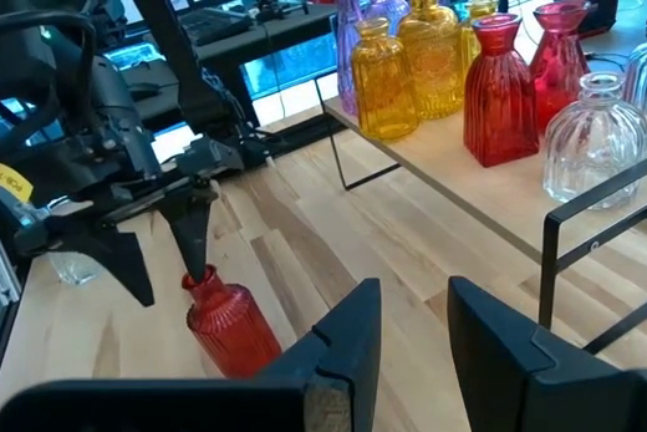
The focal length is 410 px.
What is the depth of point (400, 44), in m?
0.382
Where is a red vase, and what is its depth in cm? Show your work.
Pixel: (500, 132)
Edges: (465, 92), (532, 87)
Span in pixels = √((532 - 465)² + (92 - 87)²) = 67 px
Real span ≈ 5.3 cm
Distance from the camera = focal length × real span / span in pixels = 410 × 5.3 / 67 = 32.4 cm
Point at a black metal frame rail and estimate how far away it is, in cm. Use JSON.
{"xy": [553, 267], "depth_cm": 25.3}
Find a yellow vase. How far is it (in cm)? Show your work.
Pixel: (382, 75)
Edges: (355, 83), (409, 74)
Span in pixels = √((409 - 355)² + (83 - 74)²) = 55 px
Real span ≈ 5.4 cm
Distance from the camera = focal length × real span / span in pixels = 410 × 5.4 / 55 = 40.3 cm
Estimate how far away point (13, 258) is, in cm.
63.6
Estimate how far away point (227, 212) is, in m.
0.661
